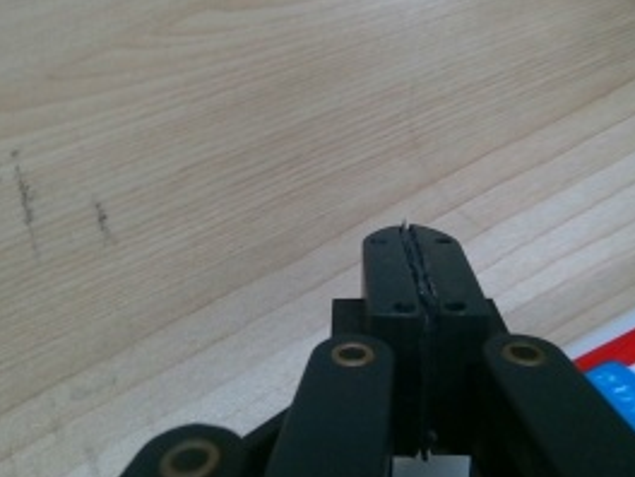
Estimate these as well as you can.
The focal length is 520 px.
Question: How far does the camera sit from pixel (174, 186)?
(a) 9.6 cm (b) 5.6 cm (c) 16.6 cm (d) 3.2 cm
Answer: c

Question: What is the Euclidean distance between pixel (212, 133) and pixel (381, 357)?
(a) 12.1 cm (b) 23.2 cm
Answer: a

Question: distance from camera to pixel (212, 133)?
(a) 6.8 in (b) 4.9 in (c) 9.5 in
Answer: a

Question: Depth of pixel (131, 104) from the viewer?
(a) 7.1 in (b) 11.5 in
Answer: a

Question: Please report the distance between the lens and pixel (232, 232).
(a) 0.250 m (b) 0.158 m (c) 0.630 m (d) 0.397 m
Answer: b

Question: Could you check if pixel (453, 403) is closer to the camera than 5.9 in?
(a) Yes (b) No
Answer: a

